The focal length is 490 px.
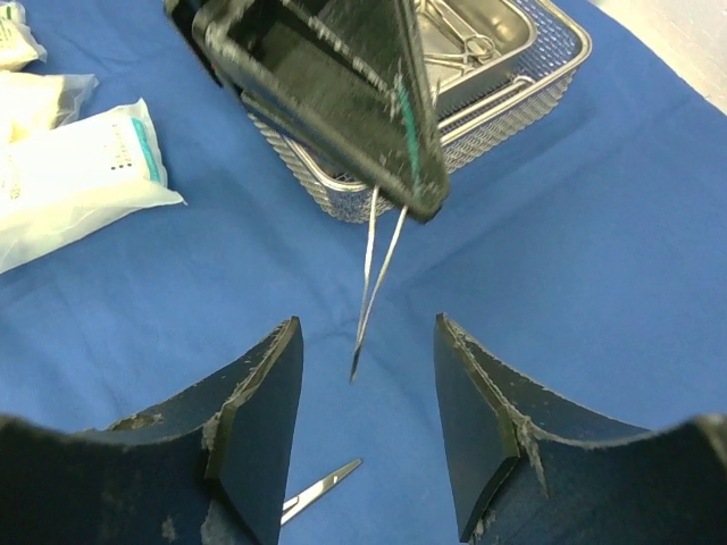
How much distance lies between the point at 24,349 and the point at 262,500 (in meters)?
0.316

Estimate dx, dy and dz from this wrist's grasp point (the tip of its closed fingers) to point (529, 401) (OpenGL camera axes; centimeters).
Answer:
(2.7, -0.5, 6.6)

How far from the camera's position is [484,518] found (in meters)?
0.081

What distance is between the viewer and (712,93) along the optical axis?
0.457 metres

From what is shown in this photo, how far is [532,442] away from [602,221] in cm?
37.6

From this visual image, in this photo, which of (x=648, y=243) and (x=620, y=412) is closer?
(x=620, y=412)

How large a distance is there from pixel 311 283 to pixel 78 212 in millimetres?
168

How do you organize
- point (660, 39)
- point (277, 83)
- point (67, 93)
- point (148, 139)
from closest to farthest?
1. point (277, 83)
2. point (148, 139)
3. point (67, 93)
4. point (660, 39)

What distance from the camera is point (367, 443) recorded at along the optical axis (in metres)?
0.313

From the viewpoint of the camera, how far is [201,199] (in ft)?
1.248

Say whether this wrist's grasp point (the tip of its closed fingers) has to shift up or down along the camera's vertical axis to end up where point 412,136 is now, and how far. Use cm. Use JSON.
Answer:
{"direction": "up", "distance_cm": 5.9}

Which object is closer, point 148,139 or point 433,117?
point 433,117

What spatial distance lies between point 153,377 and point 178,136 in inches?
7.75

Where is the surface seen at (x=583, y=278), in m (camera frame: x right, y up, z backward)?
(0.166, -0.005, -0.367)

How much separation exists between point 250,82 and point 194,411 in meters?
0.105

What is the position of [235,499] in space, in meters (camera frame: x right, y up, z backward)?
(-0.019, -0.034, -0.073)

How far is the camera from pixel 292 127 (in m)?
0.168

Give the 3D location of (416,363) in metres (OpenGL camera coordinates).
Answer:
(0.036, -0.062, -0.335)

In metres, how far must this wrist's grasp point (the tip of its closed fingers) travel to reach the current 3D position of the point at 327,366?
0.190

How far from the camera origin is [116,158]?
34.6cm

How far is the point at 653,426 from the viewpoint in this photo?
1.062ft

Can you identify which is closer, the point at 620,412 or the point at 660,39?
the point at 620,412

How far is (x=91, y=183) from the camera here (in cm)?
33.7

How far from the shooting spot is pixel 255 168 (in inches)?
15.47

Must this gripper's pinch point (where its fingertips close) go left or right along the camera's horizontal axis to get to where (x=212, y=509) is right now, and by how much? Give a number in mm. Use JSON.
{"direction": "left", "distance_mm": 21}

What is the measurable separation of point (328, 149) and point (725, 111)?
1.536 feet

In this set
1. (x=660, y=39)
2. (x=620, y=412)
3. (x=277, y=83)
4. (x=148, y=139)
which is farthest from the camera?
(x=660, y=39)
